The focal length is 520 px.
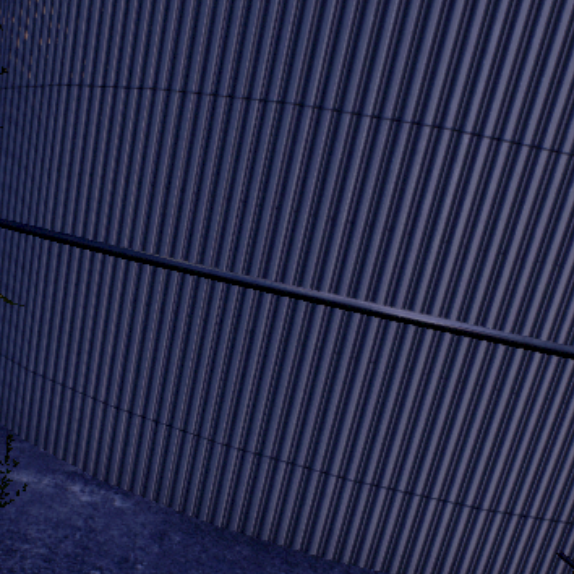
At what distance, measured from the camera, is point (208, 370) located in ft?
18.4

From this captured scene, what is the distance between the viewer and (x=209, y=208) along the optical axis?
5663 mm

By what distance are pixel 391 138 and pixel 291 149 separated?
37.5 inches

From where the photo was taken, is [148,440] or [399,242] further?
[148,440]

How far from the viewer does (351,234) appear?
5.37 metres

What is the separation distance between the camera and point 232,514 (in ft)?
18.2

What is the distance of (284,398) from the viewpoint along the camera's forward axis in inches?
215

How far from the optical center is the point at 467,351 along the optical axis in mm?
5346

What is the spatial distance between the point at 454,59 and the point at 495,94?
0.49 meters

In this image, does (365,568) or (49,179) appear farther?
(49,179)

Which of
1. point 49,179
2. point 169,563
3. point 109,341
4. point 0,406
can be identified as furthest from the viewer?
point 0,406

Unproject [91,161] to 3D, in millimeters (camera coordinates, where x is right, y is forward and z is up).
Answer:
(-2309, 6253, 1416)

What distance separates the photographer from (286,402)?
5.46 m

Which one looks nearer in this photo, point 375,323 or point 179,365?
point 375,323

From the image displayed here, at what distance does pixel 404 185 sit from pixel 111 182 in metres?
3.24

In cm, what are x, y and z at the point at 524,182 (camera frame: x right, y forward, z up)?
(218, 530, 90)

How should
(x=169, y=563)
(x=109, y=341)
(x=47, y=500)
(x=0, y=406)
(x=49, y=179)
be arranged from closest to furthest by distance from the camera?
(x=169, y=563), (x=47, y=500), (x=109, y=341), (x=49, y=179), (x=0, y=406)

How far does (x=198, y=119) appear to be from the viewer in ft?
18.8

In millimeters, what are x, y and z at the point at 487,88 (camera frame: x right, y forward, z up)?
(1771, 5260, 1714)

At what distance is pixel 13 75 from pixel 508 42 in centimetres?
593

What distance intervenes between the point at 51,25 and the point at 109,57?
46.7 inches

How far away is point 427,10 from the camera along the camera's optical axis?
208 inches

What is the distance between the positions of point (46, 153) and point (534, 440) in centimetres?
658
